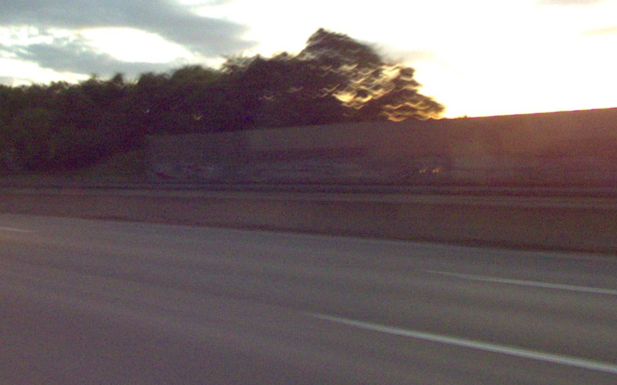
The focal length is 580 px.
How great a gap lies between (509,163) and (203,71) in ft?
146

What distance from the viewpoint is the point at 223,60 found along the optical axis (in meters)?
57.5

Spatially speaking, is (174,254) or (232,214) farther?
(232,214)

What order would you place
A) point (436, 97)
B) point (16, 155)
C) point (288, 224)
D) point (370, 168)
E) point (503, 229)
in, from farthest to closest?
point (16, 155) > point (436, 97) > point (370, 168) > point (288, 224) > point (503, 229)

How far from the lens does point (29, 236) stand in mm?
14753

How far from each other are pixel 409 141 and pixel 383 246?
2495 cm

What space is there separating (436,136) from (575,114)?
23.4 feet

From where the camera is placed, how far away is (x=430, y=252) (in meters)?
12.5

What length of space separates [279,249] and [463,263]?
11.7 ft

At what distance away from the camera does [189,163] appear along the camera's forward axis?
47375 mm

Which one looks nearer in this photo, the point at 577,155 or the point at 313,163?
the point at 577,155

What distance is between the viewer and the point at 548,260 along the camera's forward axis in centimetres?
1141

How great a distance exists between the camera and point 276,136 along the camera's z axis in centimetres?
4270

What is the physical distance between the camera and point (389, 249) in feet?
42.5

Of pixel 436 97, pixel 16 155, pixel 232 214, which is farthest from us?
pixel 16 155

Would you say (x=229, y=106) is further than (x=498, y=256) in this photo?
Yes

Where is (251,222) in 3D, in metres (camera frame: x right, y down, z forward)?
(-1.62, 0.82, 16.41)

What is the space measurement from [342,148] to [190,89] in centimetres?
2684

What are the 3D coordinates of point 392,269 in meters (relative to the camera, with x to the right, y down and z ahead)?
(1.33, 1.22, 10.05)

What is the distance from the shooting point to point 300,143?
137ft

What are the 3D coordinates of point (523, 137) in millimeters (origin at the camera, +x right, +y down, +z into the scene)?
(11456, -2952, 34472)

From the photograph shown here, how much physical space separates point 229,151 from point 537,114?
69.8 ft

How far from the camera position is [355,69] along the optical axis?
166ft
